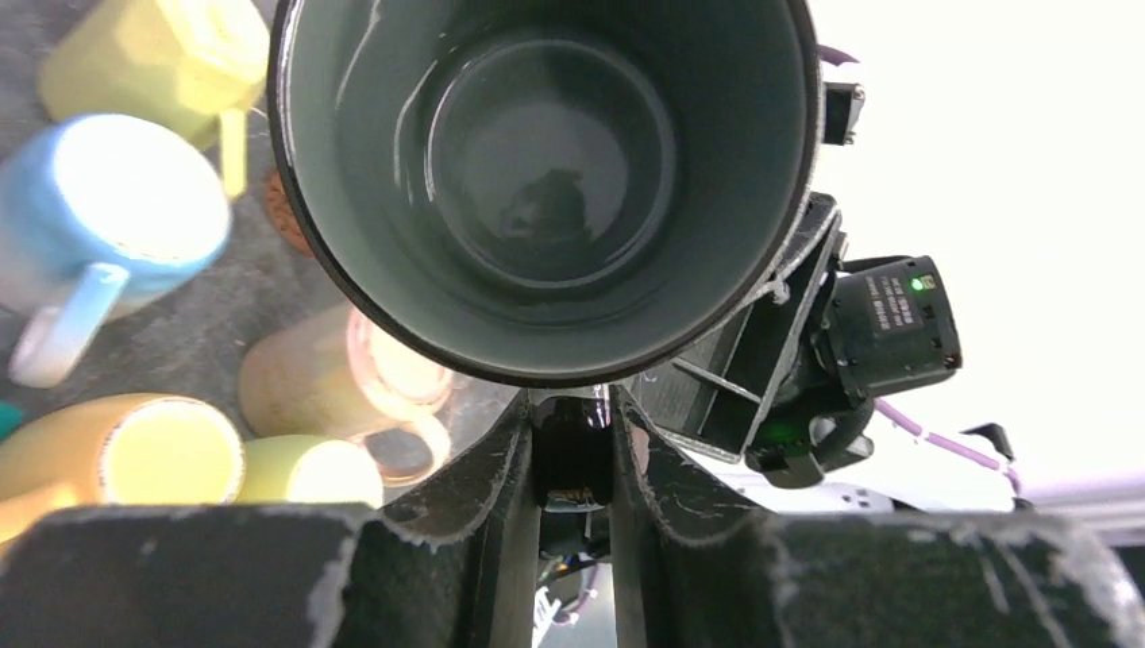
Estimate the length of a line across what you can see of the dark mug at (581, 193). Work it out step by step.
Physical span: about 9.1 cm
Endpoints: (288, 193), (806, 193)
Apparent span = 806 - 288 = 518 px
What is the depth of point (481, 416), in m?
0.57
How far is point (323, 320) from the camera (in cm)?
34.6
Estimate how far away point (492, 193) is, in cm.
13.8
